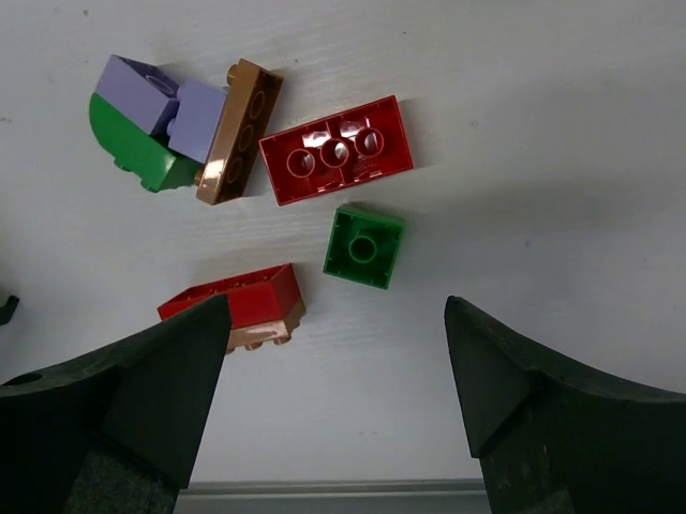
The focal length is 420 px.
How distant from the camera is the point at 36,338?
10.39 inches

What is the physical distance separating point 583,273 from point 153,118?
0.696ft

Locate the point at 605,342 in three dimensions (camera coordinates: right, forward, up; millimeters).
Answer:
(127, 210, -44)

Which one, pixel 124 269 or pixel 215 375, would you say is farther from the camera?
pixel 124 269

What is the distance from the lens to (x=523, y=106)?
7.41 inches

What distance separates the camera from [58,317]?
0.257 meters

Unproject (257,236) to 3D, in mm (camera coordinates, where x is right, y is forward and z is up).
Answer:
(-50, 224, 10)

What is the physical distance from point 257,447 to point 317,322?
0.095 metres

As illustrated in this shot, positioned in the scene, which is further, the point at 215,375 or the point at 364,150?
the point at 364,150

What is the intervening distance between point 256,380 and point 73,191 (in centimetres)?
15.0

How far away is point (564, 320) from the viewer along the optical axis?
8.27 inches

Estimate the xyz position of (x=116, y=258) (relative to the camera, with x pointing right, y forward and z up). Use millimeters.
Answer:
(-136, 241, -3)

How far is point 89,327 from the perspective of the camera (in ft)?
0.839

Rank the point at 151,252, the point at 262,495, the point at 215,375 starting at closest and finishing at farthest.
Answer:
1. the point at 215,375
2. the point at 151,252
3. the point at 262,495

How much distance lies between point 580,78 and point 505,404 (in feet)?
0.513

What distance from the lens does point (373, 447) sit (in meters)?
0.247

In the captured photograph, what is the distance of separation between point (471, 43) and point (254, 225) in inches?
5.34

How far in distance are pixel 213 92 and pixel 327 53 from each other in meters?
0.057

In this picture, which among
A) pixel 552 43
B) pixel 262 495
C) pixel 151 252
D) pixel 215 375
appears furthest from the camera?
pixel 262 495

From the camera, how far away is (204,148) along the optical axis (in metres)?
0.183

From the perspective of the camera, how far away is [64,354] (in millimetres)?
264

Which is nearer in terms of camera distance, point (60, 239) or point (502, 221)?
point (502, 221)

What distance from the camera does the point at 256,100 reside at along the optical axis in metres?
0.190

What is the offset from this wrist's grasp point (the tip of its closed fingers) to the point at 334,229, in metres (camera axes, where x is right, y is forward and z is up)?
(-0.002, 0.043, 0.030)

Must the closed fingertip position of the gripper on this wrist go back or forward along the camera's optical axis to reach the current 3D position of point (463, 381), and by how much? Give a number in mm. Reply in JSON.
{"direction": "back", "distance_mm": 22}

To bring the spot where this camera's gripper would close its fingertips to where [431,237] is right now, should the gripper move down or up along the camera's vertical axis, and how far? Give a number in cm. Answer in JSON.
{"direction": "up", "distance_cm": 2.7}

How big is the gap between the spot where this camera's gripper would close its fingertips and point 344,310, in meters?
0.078
